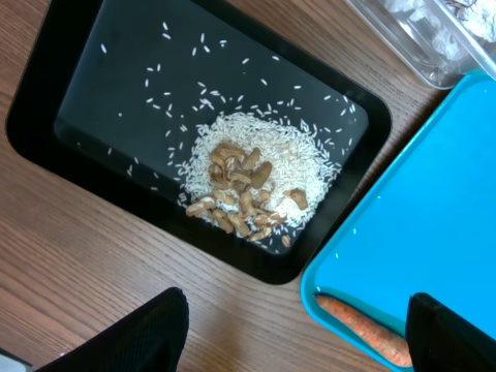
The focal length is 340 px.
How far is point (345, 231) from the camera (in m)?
0.329
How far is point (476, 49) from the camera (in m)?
0.194
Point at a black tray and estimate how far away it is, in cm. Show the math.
Position in the image: (83, 114)
Endpoints: (39, 35), (349, 197)
Size in the image = √((349 − 39)² + (197 − 35)²) = 350 px
True size ≈ 29.0 cm
Distance = focal length × true size / size in the image = 340 × 29.0 / 350 = 28.2 cm
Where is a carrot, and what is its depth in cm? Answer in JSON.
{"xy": [381, 339], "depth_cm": 33.7}
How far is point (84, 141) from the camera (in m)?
0.308
